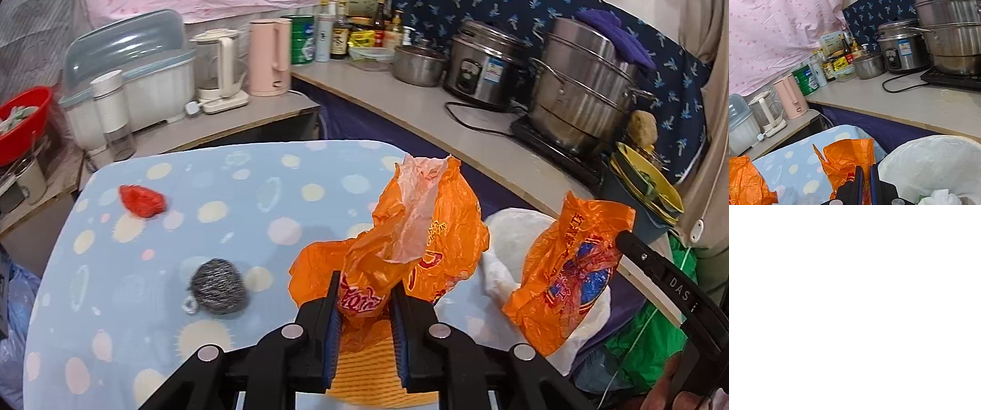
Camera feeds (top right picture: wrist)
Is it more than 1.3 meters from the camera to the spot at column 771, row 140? no
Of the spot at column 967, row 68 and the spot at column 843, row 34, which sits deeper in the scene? the spot at column 843, row 34
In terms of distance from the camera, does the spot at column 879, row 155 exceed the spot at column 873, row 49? no
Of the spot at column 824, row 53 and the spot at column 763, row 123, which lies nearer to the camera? the spot at column 763, row 123
